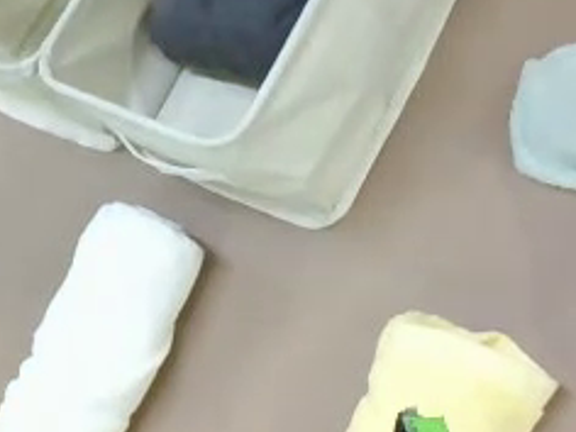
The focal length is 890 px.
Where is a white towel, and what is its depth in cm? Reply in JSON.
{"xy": [103, 335], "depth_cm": 60.9}
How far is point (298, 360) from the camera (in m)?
0.587
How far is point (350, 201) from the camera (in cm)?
60.5
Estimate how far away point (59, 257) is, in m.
0.758
